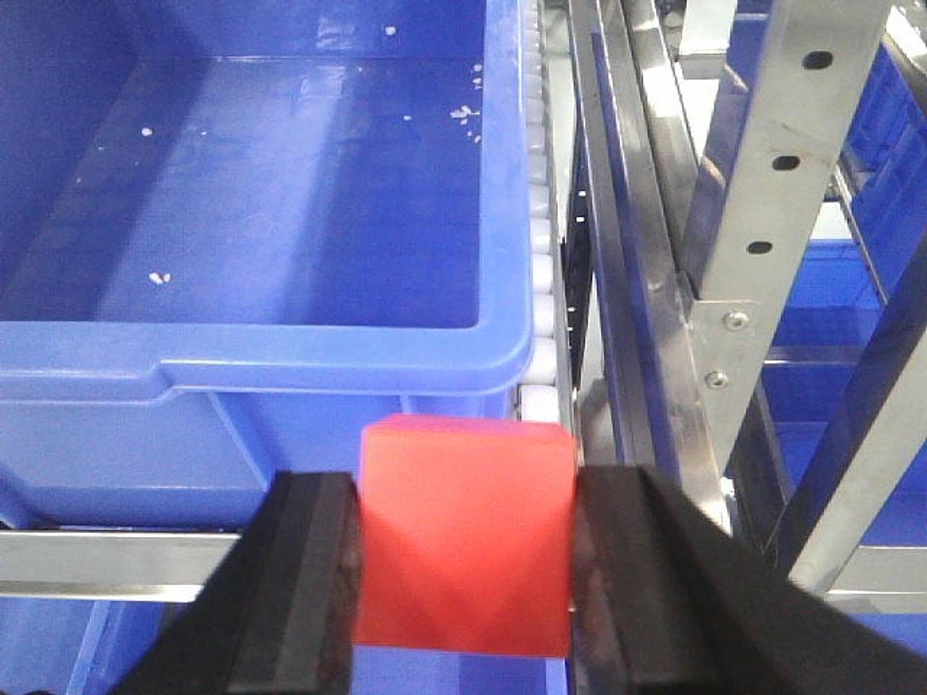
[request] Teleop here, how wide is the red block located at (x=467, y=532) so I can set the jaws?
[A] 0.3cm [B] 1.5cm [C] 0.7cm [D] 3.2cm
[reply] D
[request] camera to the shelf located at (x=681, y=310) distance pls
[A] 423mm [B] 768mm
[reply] A
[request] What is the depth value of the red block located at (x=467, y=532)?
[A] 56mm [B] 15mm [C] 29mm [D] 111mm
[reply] D
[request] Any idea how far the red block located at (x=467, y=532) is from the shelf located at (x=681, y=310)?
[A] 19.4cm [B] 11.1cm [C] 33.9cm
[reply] C
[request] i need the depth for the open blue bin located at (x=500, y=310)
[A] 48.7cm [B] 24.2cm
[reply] B
